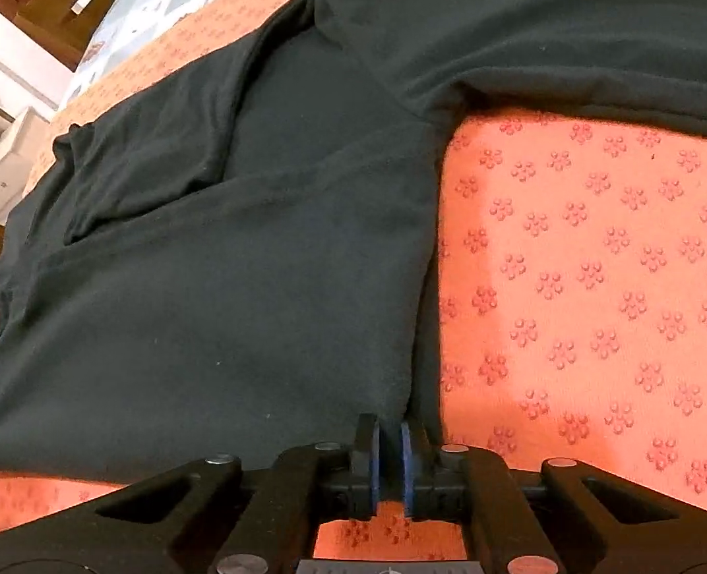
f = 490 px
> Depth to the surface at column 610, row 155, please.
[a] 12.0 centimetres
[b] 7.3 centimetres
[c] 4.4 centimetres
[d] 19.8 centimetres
d
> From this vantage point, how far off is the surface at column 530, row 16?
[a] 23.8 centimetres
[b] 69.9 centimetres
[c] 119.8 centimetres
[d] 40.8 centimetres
a
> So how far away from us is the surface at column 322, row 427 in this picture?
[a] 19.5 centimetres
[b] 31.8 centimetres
a
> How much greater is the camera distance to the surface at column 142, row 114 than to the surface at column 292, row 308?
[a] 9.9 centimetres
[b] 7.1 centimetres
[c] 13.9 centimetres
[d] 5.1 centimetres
c
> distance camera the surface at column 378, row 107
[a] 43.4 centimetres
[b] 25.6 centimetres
b
